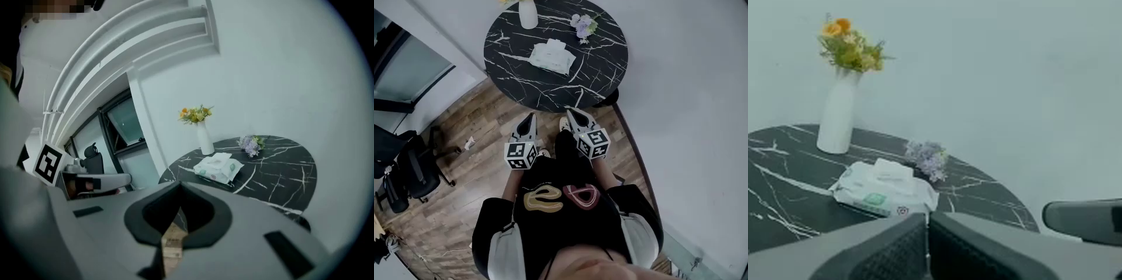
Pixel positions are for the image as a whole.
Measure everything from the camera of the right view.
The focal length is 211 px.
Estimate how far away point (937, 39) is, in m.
1.026
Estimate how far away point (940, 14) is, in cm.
102.9
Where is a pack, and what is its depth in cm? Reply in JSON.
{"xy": [882, 187], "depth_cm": 37.1}
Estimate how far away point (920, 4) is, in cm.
98.8
